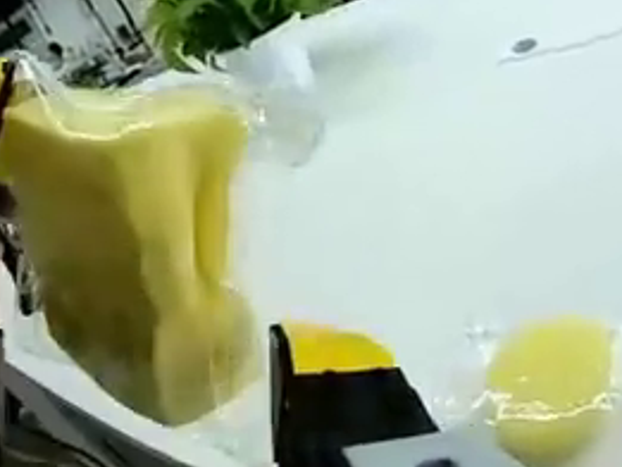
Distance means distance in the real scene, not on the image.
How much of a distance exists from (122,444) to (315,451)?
39.7 cm

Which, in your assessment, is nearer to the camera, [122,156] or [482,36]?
[122,156]

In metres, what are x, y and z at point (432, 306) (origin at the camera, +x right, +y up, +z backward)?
(0.096, -0.058, -0.381)

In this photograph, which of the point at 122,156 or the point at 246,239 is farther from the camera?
the point at 246,239

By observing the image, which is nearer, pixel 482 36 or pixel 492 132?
pixel 492 132

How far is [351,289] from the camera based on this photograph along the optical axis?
43.7 cm

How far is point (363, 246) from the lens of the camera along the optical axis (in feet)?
1.568

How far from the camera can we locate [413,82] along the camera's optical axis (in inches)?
27.57

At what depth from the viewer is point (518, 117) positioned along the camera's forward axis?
51.0 cm

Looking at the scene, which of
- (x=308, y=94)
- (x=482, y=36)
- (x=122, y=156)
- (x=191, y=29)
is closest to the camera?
(x=122, y=156)

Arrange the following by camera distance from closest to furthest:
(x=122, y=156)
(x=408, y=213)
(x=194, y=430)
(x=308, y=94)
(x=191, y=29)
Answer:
(x=122, y=156), (x=194, y=430), (x=408, y=213), (x=191, y=29), (x=308, y=94)

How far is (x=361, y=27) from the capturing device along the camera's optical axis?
1.023 meters

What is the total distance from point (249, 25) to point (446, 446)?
0.801 meters

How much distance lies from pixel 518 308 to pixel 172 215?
30.6 cm

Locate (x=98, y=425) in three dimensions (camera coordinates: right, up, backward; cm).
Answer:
(-17.8, -18.8, -41.8)

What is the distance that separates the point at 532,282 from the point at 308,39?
958 millimetres

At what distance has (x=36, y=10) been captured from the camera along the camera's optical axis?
416.4cm

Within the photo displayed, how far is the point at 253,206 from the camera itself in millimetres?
628

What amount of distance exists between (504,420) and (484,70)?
0.498 meters

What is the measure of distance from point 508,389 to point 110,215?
0.787ft

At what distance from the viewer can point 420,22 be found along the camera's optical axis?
34.41 inches

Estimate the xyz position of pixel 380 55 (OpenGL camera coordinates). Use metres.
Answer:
(0.132, 0.297, -0.840)

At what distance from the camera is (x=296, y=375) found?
0.095 metres
